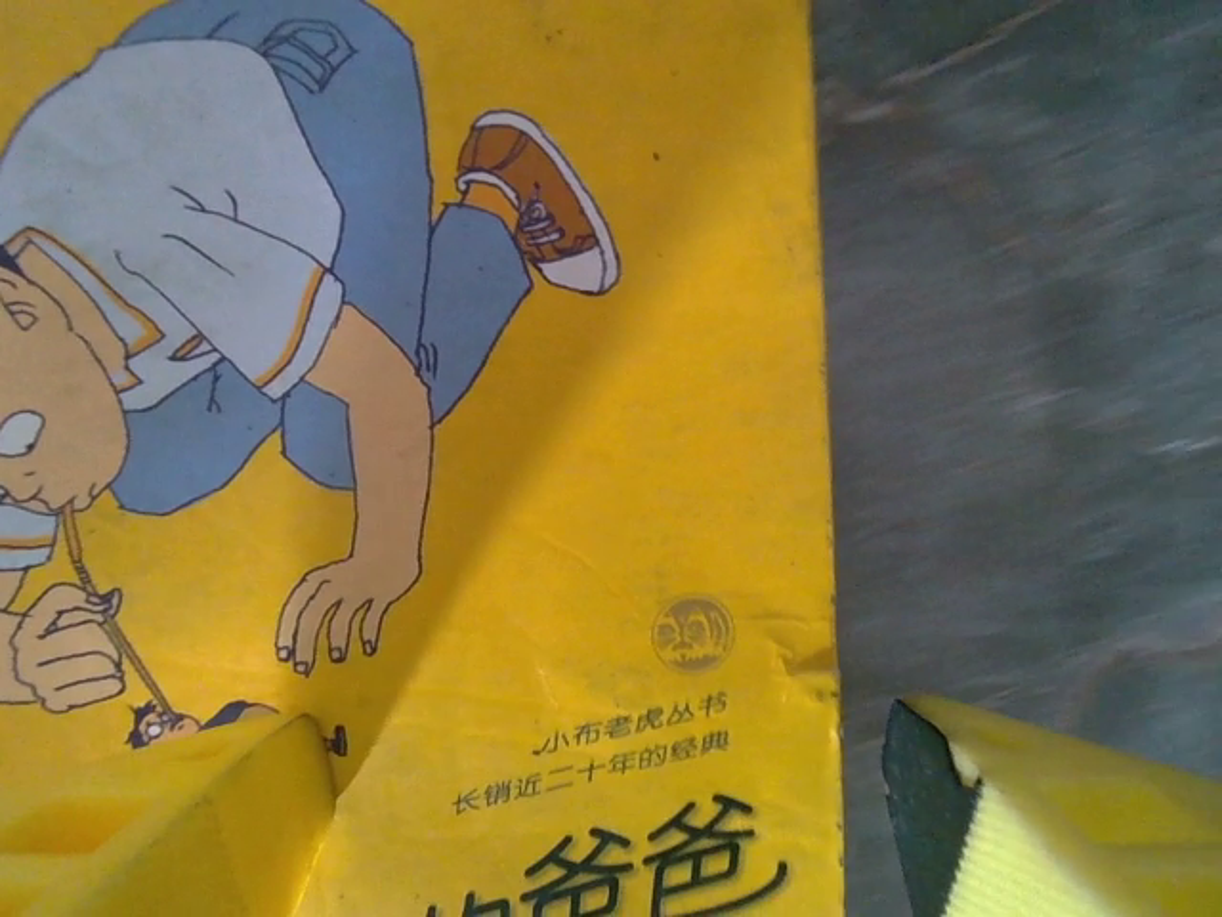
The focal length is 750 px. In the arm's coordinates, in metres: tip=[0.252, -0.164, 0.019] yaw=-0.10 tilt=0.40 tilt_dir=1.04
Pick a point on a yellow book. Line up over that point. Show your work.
Yellow book: pixel (413, 392)
Going straight down, the gripper lands at: (611, 738)
Offset right in the picture ≈ -0.022 m
Offset up in the picture ≈ 0.044 m
Picture right, in the arm's axes = (cos(yaw), sin(yaw)) = (cos(-0.10), sin(-0.10)) = (0.995, -0.100)
Picture up, in the arm's axes = (-sin(yaw), cos(yaw)) = (0.100, 0.995)
Move = offset right * picture right + offset up * picture up = -0.022 * (0.995, -0.100) + 0.044 * (0.100, 0.995) = (-0.017, 0.046) m
Target = tip + move = (0.252, -0.164) + (-0.017, 0.046) = (0.235, -0.118) m
Distance to move = sqrt((-0.017)^2 + 0.046^2) = 0.049 m
Lined up already (within 0.02 m)? 0.049 >= 0.02, so no
